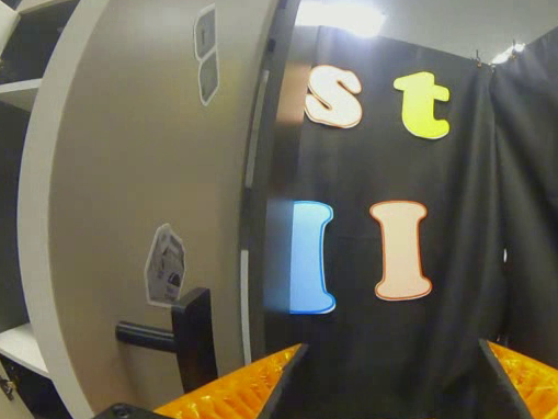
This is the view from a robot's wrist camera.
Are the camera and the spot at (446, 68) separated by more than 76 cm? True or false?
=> True
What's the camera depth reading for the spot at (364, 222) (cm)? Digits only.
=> 88.5
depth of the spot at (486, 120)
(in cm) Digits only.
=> 102.3
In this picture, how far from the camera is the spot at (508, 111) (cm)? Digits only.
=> 93.3
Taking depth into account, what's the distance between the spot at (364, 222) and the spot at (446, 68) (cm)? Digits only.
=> 79.5
